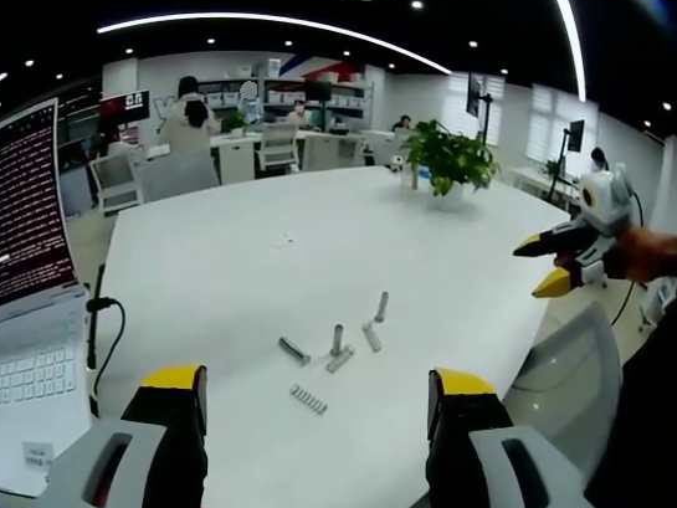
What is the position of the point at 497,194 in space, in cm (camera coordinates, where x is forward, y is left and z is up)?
(137.6, -98.5, 36.2)

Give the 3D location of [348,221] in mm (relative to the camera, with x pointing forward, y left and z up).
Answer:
(803, -31, 99)

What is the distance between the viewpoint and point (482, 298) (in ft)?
1.668

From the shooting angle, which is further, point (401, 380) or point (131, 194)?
point (131, 194)

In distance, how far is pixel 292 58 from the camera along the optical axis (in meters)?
4.978

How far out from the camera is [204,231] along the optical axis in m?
0.683

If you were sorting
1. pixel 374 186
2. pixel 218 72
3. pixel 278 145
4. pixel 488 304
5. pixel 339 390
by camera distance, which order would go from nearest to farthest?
1. pixel 339 390
2. pixel 488 304
3. pixel 374 186
4. pixel 278 145
5. pixel 218 72

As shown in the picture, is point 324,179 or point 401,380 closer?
point 401,380

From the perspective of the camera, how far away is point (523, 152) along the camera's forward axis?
4.253 metres

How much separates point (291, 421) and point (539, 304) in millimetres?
593

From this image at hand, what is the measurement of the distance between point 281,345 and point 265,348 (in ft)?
0.083

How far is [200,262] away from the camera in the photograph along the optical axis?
0.549 metres

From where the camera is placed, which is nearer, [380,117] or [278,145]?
[278,145]

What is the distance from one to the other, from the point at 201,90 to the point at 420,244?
5607mm

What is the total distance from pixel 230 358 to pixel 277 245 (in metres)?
0.347

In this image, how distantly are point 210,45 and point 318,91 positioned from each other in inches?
117.05

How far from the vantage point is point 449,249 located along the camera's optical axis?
695 millimetres

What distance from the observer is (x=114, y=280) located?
44.7 cm

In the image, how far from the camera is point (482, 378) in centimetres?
33.5

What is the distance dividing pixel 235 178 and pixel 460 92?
5.696 m

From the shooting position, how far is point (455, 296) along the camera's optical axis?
0.513 metres

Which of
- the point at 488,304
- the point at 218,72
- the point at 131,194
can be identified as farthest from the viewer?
the point at 218,72

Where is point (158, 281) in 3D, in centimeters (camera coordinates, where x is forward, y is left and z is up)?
(47.3, 39.1, -6.1)
